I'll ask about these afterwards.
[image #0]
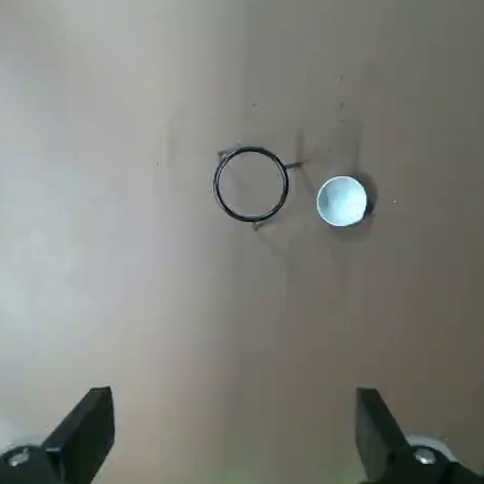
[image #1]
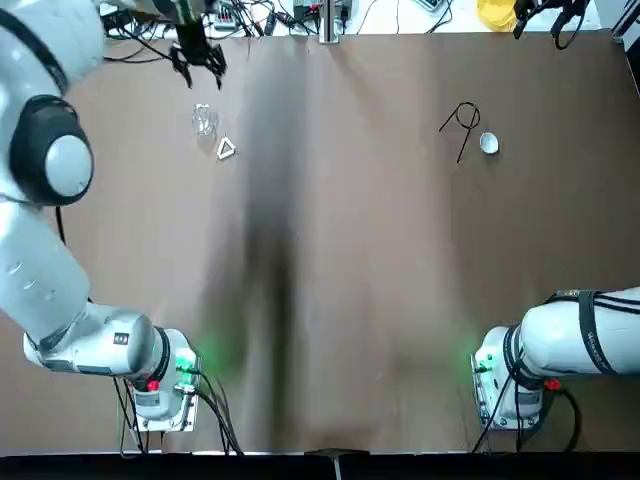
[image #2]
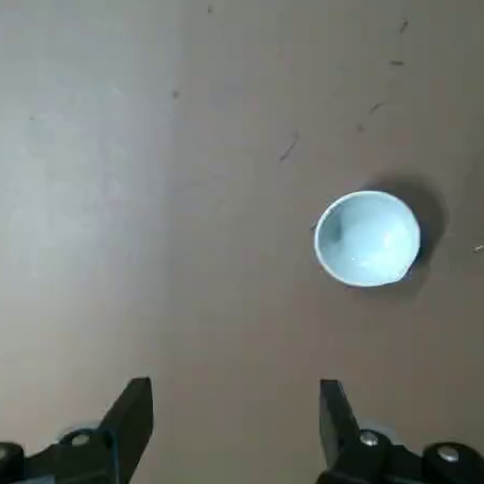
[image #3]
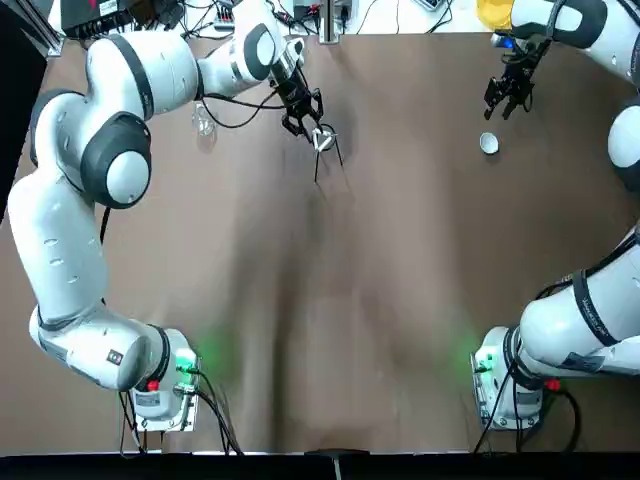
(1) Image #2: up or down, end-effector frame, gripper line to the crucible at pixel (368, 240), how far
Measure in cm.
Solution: Looking through the wrist camera, the vertical separation between the gripper's forward line and the crucible at pixel (368, 240) is 4.6 cm up.
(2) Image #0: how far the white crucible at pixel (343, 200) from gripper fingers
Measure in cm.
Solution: The distance from the fingertips to the white crucible at pixel (343, 200) is 44.2 cm.
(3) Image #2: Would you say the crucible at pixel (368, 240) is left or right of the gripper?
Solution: To bring the tool in line with the crucible at pixel (368, 240), nudge it right.
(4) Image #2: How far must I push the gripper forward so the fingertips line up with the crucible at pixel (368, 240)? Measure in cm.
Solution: Only counting the approach direction, the crucible at pixel (368, 240) is forward of the fingertip plane by 13.3 cm.
